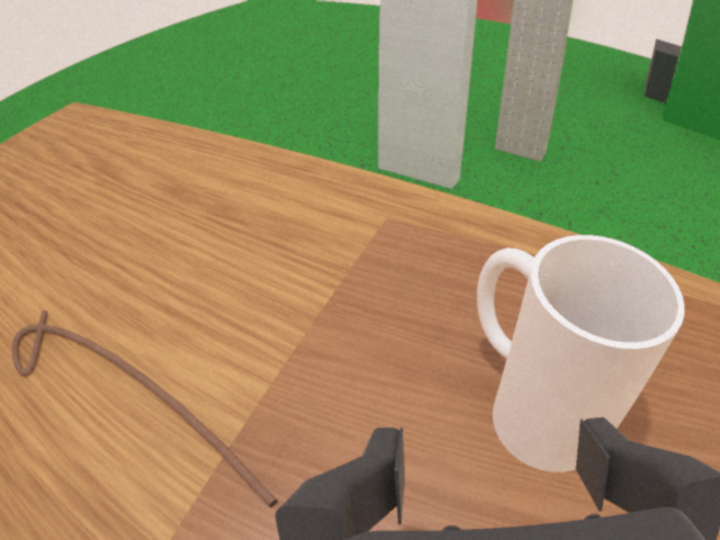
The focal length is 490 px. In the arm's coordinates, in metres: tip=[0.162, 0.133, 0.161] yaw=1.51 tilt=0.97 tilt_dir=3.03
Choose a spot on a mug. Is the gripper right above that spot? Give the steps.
Mug: at (568, 358)
Going straight down, the gripper lands at: (462, 532)
Gap right in the image ≈ 0.036 m
Gap up in the image ≈ 0.041 m
Image right, in the arm's axes = (cos(yaw), sin(yaw)) = (cos(1.51), sin(1.51)) = (0.061, 0.998)
Image up, in the arm's axes = (-sin(yaw), cos(yaw)) = (-0.998, 0.061)
Move = gap right * image right + gap up * image up = 0.036 * (0.061, 0.998) + 0.041 * (-0.998, 0.061) = (-0.039, 0.038) m
New position = tip + move = (0.162, 0.133) + (-0.039, 0.038) = (0.123, 0.171) m
Distance to move = sqrt((-0.039)^2 + 0.038^2) = 0.054 m
Lined up (within 0.02 m)? 0.054 >= 0.02, so no
